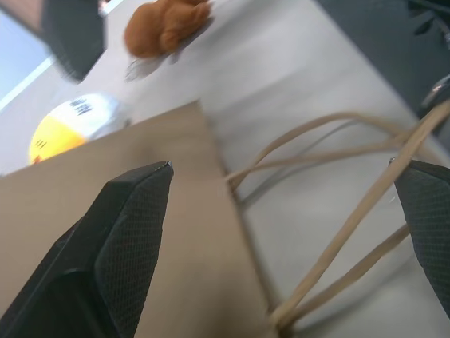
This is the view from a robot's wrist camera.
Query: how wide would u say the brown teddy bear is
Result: 0.050 metres.
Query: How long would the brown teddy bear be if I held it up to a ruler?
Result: 0.105 metres.
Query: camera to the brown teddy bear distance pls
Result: 0.339 metres.
